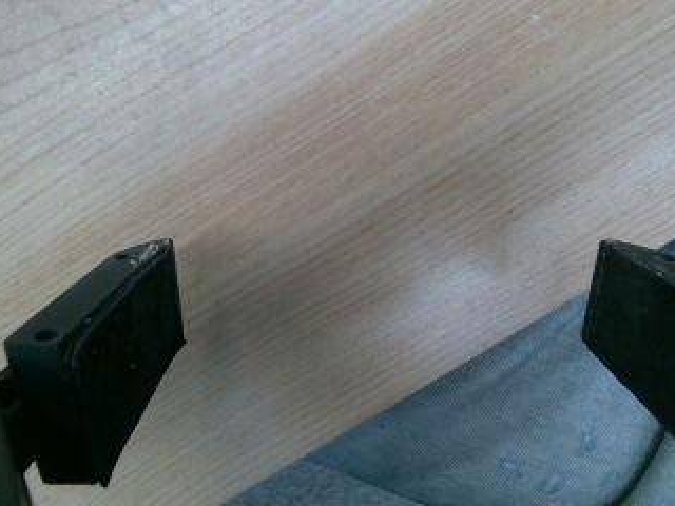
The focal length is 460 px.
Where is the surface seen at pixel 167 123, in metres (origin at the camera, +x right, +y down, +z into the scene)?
(-0.038, -0.029, 0.102)

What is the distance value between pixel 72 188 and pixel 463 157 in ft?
0.30

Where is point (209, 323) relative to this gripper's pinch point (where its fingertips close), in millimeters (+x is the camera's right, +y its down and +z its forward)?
(-41, 10, 1)

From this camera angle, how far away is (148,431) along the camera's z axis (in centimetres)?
12.1

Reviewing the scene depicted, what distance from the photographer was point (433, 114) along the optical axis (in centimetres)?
10.6

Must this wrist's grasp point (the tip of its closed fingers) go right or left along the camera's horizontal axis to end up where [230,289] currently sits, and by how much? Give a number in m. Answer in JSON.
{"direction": "left", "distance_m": 0.035}

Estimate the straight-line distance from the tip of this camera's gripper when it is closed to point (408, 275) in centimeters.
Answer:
0.9

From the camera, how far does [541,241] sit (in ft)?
0.38

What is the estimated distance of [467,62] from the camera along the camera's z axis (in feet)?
0.34

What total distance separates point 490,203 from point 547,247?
2.0cm

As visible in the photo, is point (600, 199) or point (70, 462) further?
point (600, 199)

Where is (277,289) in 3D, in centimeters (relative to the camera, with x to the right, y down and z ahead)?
(-1.5, 0.9, 11.4)

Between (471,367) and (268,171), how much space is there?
0.259 feet

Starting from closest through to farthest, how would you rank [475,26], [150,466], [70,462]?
[70,462], [475,26], [150,466]

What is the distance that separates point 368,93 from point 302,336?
0.06 meters

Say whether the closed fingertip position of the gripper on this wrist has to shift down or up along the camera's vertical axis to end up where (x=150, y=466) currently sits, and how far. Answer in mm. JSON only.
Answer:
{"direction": "down", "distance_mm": 51}

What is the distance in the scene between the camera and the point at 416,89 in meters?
0.10

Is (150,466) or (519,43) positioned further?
(150,466)

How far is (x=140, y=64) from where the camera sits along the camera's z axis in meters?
0.10

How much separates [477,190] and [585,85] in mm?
34

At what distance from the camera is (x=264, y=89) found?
0.333 feet

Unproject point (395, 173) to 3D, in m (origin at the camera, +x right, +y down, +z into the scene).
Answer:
(0.014, -0.019, 0.109)

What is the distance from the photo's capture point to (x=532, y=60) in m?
0.10

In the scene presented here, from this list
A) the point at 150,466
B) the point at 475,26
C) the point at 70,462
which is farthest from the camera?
the point at 150,466

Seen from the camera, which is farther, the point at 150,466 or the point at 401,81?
the point at 150,466

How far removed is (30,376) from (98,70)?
0.225ft

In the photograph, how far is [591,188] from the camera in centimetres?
11.3
